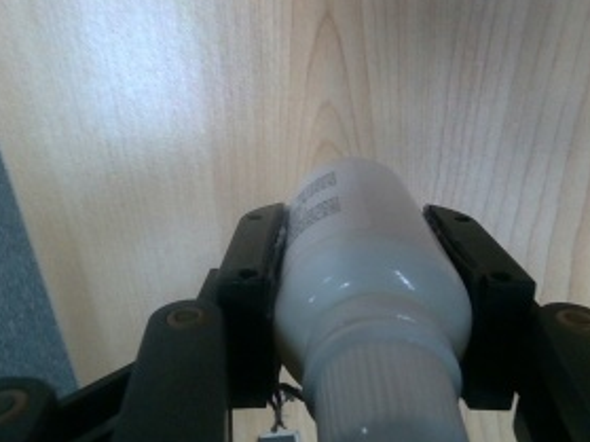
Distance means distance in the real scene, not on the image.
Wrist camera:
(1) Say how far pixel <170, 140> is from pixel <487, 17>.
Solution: Just about 5 in.
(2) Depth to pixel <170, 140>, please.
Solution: Approximately 7 in.
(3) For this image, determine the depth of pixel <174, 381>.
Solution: About 2 in from the camera.
